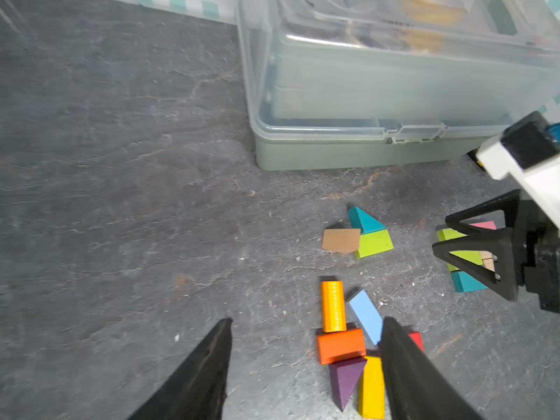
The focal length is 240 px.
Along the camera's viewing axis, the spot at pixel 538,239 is 18.3cm out.
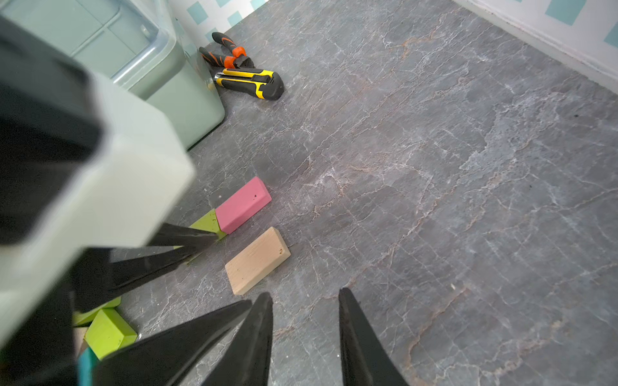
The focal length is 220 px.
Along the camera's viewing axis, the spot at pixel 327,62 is 29.3cm out.
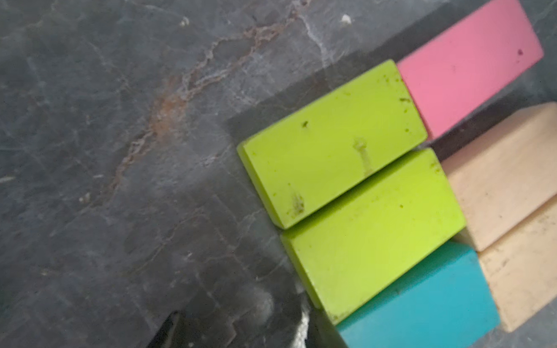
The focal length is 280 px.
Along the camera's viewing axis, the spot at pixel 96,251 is 8.6cm out.
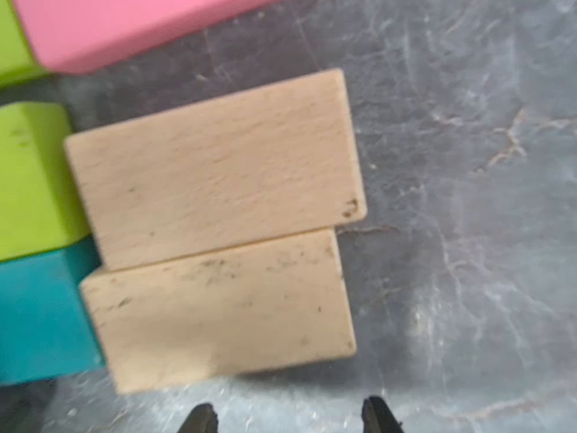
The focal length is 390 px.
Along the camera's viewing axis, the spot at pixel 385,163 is 9.4cm out.
